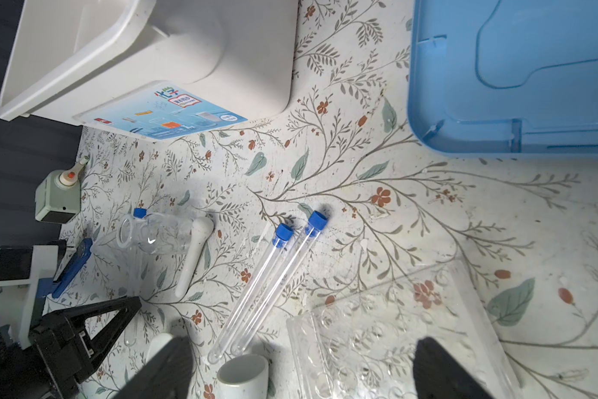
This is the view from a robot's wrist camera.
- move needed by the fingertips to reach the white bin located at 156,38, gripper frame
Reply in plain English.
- Approximately 91 millimeters left, 84 millimeters up and 146 millimeters forward.
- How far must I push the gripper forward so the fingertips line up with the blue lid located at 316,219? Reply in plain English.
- 156 millimeters more.
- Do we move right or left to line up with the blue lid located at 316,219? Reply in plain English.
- Going by the photo, right.
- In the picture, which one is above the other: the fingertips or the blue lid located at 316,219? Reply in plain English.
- The blue lid located at 316,219 appears above the fingertips in the picture.
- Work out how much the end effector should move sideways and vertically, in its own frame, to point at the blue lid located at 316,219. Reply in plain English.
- Aligning the claw with the blue lid located at 316,219 in the end effector's frame takes 15 millimeters right and 51 millimeters down.
